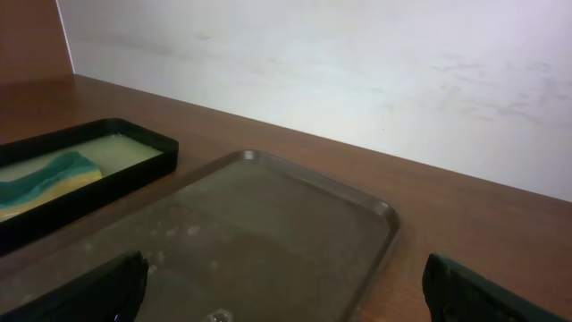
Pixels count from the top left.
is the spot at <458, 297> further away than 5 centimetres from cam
Yes
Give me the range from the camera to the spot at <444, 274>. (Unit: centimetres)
8.3 centimetres
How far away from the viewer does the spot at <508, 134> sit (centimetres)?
50.1 centimetres
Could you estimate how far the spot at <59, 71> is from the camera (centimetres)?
93.3 centimetres
